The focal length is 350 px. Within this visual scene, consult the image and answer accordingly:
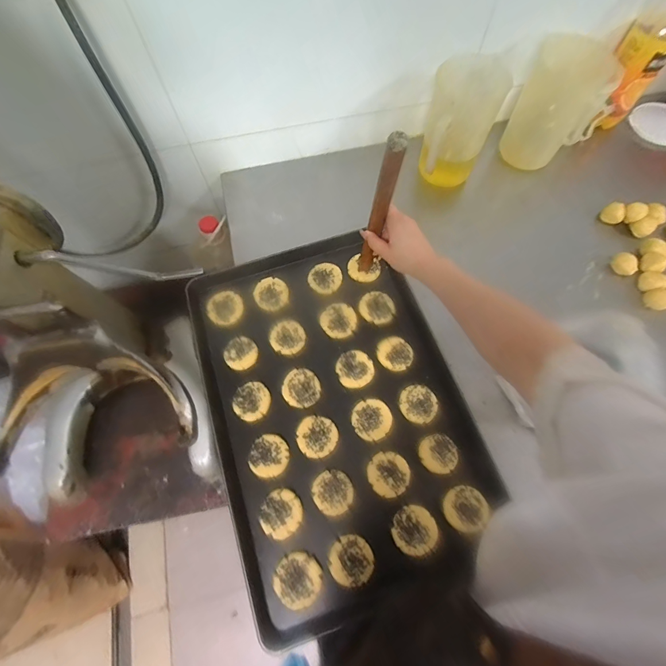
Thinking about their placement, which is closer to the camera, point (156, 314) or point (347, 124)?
point (347, 124)

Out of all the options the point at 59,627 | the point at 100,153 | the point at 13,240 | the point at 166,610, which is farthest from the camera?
the point at 166,610

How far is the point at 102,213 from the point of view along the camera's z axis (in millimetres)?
782

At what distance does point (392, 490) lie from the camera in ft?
1.79

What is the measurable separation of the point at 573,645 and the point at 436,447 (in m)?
0.37

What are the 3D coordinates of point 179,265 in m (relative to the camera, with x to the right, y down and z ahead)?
(-0.453, -0.199, 1.047)

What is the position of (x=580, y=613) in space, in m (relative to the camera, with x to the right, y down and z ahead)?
(0.147, 0.167, 0.211)

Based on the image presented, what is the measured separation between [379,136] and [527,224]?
0.42 m

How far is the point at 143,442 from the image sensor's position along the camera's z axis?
2.959 ft

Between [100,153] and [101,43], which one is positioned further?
[100,153]

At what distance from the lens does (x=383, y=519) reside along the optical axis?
22.58 inches

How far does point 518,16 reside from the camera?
0.82 metres

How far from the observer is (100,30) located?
53.7cm

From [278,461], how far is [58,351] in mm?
505

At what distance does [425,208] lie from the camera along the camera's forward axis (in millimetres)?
830

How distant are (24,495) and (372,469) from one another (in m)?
0.87

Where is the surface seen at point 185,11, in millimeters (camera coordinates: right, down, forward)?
(-234, -510, 563)

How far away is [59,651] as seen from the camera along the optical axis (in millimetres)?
1053

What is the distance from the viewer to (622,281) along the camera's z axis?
0.67 m

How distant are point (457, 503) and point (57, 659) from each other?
1332 mm

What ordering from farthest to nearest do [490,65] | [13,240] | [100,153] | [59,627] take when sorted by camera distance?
[59,627] > [100,153] > [490,65] > [13,240]

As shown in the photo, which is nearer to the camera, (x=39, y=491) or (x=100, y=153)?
(x=100, y=153)

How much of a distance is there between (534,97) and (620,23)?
0.835ft
